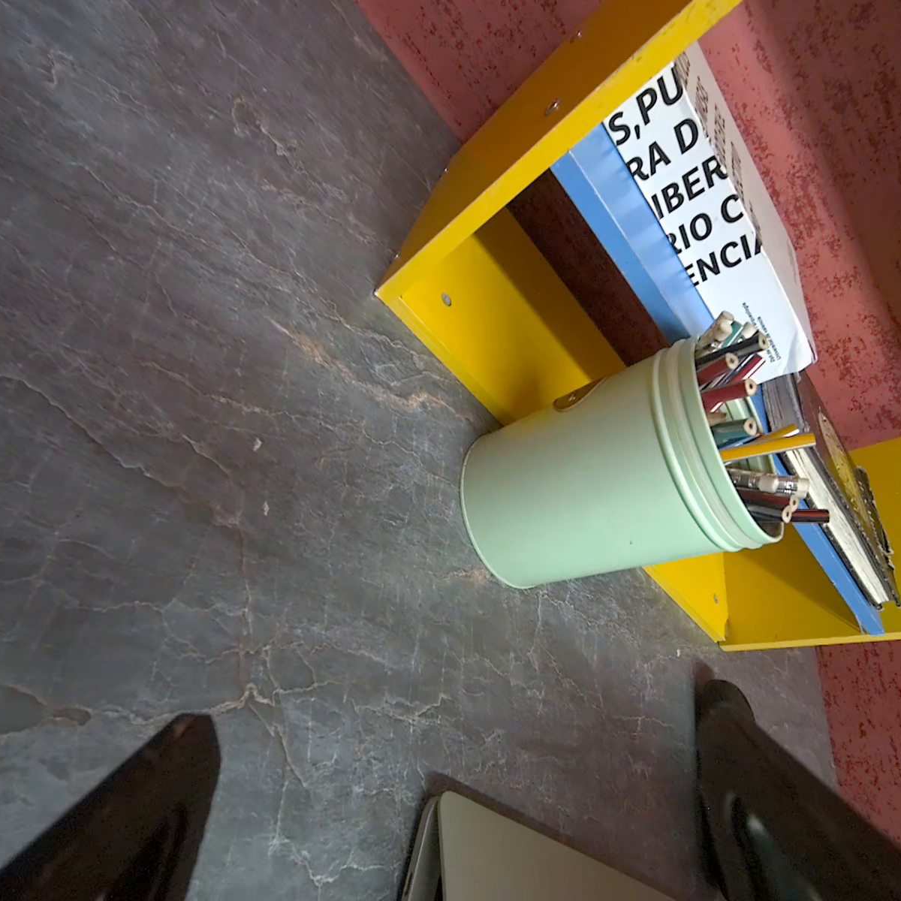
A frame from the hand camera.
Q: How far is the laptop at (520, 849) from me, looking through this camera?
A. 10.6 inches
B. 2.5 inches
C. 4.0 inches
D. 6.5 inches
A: A
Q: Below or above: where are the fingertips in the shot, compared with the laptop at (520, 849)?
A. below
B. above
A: B
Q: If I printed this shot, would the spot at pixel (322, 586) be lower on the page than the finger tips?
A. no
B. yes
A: A
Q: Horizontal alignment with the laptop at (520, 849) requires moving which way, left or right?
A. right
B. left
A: A
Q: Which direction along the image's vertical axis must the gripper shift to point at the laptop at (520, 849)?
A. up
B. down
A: B
